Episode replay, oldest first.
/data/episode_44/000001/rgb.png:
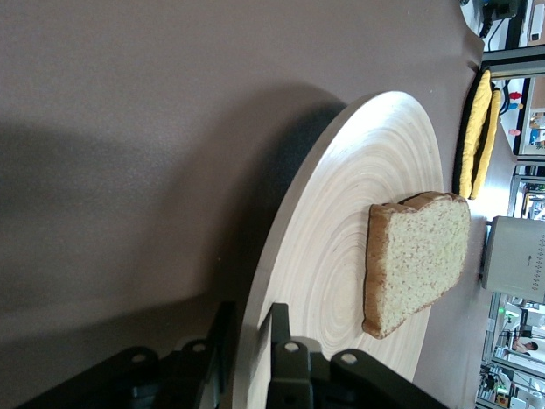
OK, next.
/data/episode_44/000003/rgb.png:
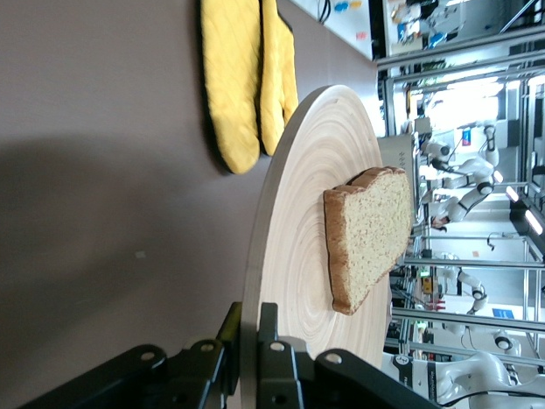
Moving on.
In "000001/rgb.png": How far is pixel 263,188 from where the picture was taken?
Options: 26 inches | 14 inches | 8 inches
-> 8 inches
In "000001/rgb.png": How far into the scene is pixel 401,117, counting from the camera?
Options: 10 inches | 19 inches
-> 10 inches
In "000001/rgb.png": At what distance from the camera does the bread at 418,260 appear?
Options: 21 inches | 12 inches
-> 12 inches
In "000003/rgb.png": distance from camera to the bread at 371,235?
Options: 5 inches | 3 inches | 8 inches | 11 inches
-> 11 inches
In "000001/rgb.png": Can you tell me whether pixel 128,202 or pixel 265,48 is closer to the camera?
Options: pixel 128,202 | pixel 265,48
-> pixel 128,202
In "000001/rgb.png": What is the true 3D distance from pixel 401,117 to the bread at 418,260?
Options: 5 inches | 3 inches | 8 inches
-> 5 inches
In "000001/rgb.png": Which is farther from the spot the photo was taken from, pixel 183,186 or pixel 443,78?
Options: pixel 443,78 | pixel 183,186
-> pixel 443,78
